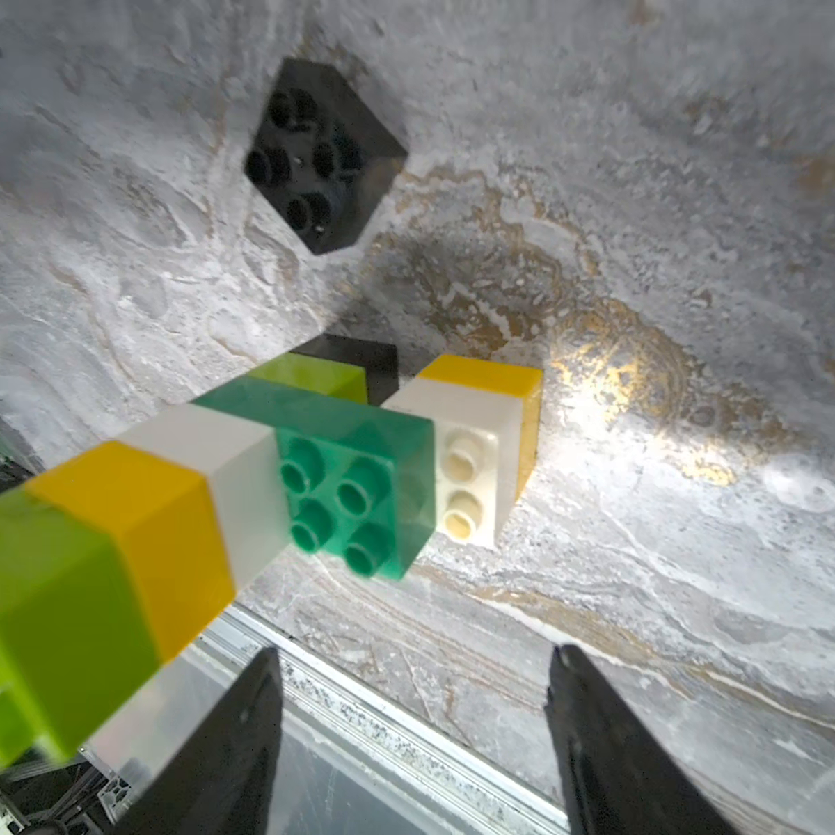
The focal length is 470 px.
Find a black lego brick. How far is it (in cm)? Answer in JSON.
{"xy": [324, 163], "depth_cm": 12.0}
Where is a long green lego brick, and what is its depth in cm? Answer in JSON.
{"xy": [356, 454], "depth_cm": 9.9}
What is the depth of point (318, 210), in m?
0.125
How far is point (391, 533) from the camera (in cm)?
10.3
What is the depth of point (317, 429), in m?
0.105
